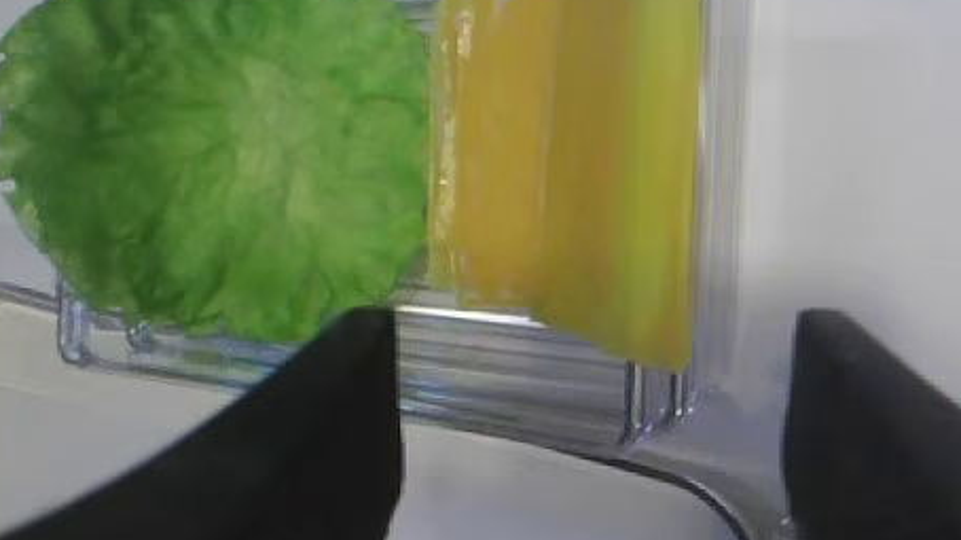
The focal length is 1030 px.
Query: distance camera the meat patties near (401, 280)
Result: Meat patties not visible.
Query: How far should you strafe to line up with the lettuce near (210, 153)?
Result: Left: 11.9 cm.
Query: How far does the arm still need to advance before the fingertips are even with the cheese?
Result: 13.8 cm.
